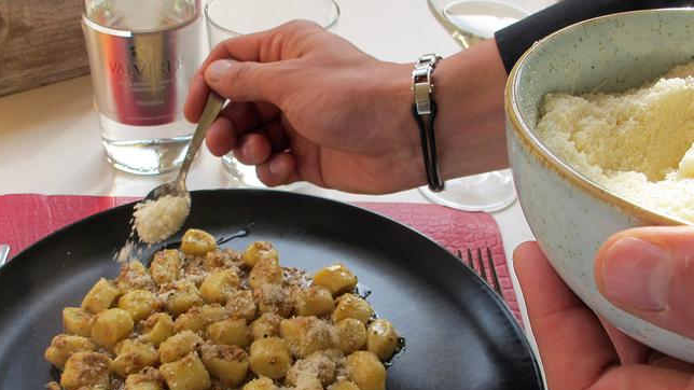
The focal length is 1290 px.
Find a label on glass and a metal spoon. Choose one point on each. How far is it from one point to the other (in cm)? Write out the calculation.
Label on glass: at (141, 71), depth ≈ 69.6 cm
Metal spoon: at (192, 151), depth ≈ 66.8 cm
Offset across the image ≈ 5.6 cm
Depth offset = 69.6 - 66.8 = 2.8 cm
Total distance = √(offset across the image² + depth offset²) = √(5.6² + 2.8²) = 6.3 cm
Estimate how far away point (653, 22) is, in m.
0.49
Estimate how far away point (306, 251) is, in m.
0.67
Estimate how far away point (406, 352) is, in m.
0.61
